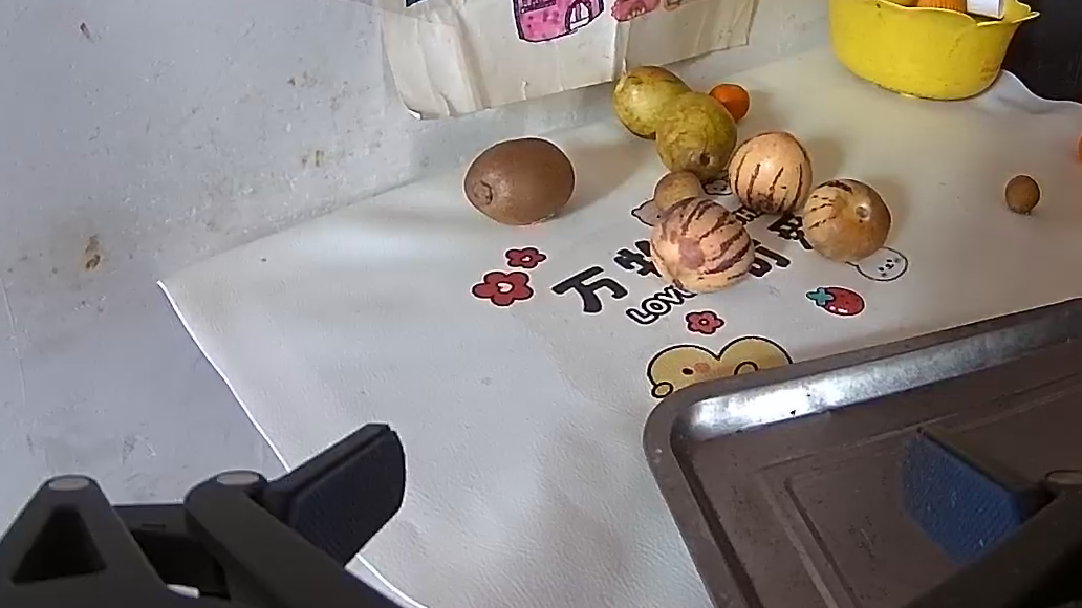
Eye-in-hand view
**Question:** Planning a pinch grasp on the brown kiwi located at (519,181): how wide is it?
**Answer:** About 64 mm

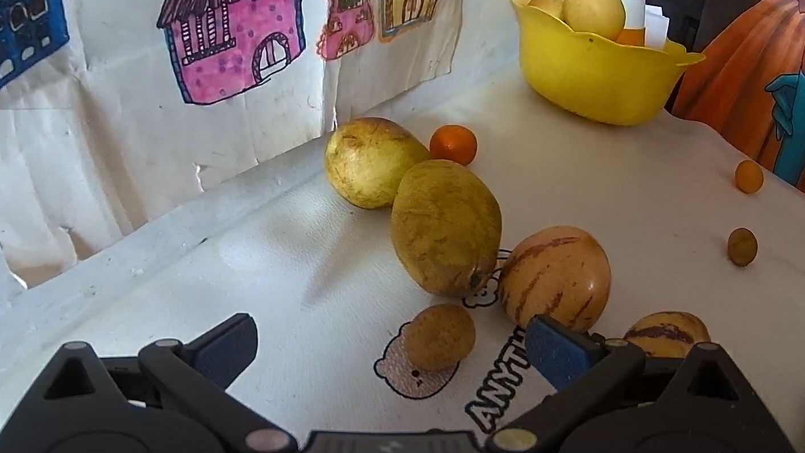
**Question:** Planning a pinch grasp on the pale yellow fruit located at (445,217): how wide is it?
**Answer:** About 50 mm

